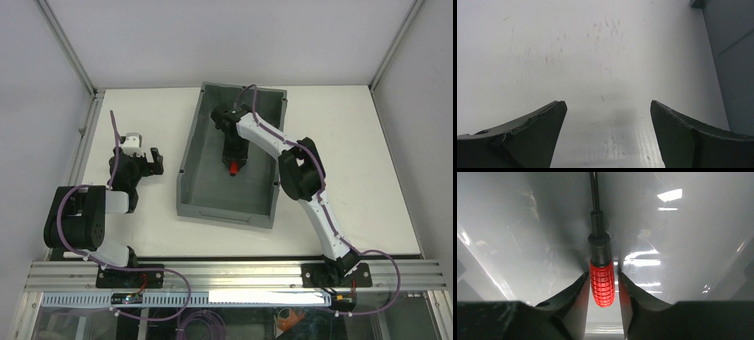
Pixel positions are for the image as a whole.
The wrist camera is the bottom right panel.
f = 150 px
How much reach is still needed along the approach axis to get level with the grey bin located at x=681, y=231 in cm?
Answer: 1.3 cm.
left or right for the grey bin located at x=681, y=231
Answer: Right.
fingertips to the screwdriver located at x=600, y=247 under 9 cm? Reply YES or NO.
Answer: YES.
